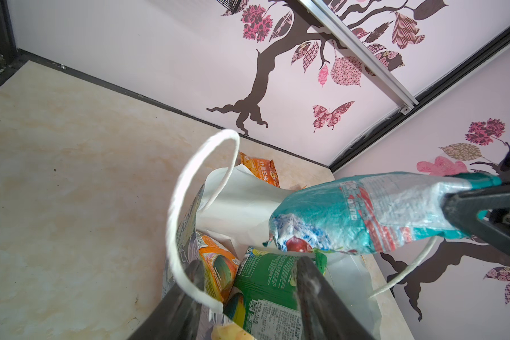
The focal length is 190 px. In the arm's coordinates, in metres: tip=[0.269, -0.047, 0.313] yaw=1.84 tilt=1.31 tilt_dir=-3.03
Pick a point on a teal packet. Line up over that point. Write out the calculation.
Teal packet: at (356, 215)
Going straight down, the gripper lands at: (141, 339)
Gap right in the picture ≈ 0.068 m
Gap up in the picture ≈ 0.035 m
Picture right, in the arm's axes = (cos(yaw), sin(yaw)) = (cos(1.84), sin(1.84)) = (-0.266, 0.964)
Picture up, in the arm's axes = (-sin(yaw), cos(yaw)) = (-0.964, -0.266)
Move = gap right · picture right + gap up · picture up = 0.068 · (-0.266, 0.964) + 0.035 · (-0.964, -0.266) = (-0.052, 0.056) m
Target = tip + move = (0.269, -0.047) + (-0.052, 0.056) = (0.217, 0.009) m
Length of the move = √((-0.052)² + 0.056²) = 0.076 m
Already lined up (within 0.02 m)? 0.076 ≥ 0.02, so no
